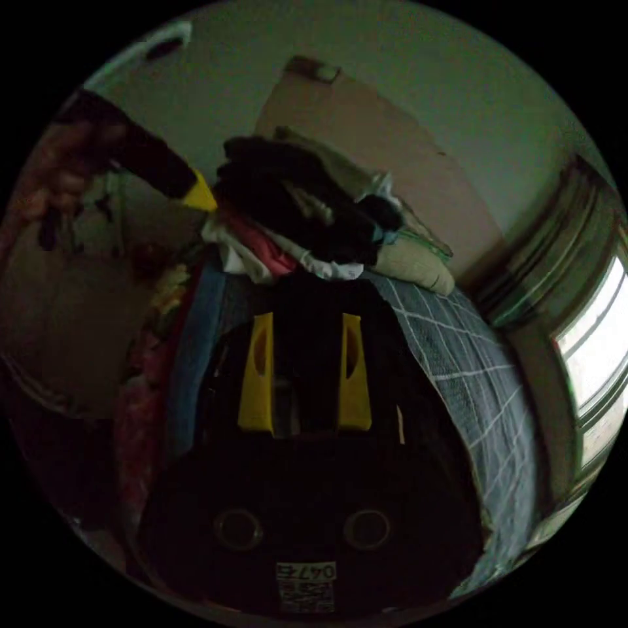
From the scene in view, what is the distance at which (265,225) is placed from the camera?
322 millimetres

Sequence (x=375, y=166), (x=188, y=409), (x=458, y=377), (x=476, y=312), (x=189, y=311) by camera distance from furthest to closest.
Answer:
(x=476, y=312), (x=375, y=166), (x=458, y=377), (x=189, y=311), (x=188, y=409)

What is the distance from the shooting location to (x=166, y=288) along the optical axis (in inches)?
10.48

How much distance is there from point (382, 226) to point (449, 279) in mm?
712

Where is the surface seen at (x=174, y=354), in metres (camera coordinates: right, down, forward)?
(-0.189, 0.048, 0.200)

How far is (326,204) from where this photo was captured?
280mm

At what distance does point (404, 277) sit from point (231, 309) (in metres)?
0.62

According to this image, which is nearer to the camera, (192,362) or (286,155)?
(192,362)

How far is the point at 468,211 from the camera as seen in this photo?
881 millimetres

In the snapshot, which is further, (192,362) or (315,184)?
(315,184)

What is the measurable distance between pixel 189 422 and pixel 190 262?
291 mm

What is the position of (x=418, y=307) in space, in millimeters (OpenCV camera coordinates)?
(378, -39, 622)

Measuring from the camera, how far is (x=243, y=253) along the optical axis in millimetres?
314

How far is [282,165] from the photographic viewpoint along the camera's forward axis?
0.28m

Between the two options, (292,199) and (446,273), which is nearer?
(292,199)

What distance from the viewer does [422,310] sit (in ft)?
2.07

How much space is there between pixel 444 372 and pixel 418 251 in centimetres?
45.3

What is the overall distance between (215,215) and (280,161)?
185mm

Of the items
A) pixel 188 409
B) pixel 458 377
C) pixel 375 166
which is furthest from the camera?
pixel 375 166

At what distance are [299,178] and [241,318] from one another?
270mm

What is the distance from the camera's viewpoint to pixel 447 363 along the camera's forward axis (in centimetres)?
49.8

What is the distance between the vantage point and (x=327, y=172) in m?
0.27

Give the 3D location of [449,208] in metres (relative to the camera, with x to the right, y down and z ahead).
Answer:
(0.861, -0.713, 0.882)
